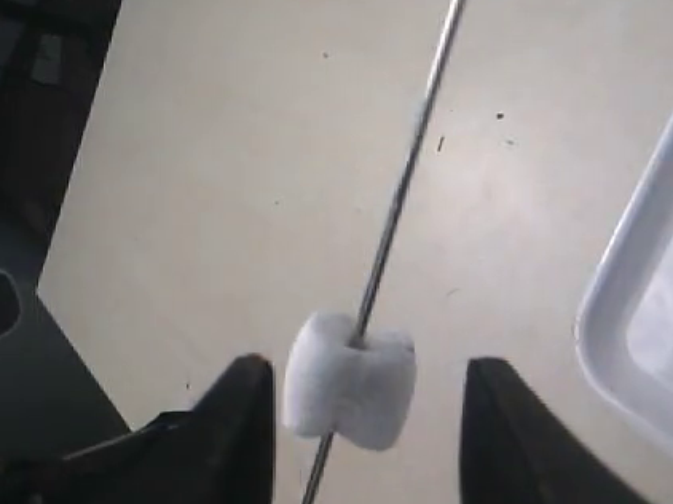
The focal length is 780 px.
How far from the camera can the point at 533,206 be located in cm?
36.4

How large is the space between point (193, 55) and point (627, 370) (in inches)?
19.58

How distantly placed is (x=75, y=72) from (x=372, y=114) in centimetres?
144.0

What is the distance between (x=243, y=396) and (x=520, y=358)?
276 millimetres

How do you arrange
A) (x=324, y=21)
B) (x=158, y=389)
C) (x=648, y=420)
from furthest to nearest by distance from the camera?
1. (x=158, y=389)
2. (x=324, y=21)
3. (x=648, y=420)

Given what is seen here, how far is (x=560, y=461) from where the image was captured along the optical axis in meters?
0.09

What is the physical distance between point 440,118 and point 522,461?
1.150ft

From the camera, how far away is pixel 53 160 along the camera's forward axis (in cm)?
179.5

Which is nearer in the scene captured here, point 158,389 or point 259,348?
point 259,348

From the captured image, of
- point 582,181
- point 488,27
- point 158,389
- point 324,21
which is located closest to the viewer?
point 582,181

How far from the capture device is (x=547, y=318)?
350 mm

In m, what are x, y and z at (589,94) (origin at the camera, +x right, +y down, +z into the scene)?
(0.114, -0.071, 0.348)

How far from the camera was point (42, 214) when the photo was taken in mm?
1822

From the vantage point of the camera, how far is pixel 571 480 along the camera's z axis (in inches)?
3.29

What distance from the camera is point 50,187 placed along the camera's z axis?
5.931 feet

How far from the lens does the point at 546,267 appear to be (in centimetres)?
35.4

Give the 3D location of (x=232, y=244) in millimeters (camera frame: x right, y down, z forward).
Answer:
(-77, -6, 585)

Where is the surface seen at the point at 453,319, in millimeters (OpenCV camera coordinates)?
(59, 34, 395)

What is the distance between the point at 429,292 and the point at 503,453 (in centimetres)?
32.0

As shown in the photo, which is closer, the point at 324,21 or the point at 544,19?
the point at 544,19

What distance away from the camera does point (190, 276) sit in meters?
0.63

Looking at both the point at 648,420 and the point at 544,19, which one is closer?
the point at 648,420

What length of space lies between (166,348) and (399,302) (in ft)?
0.91
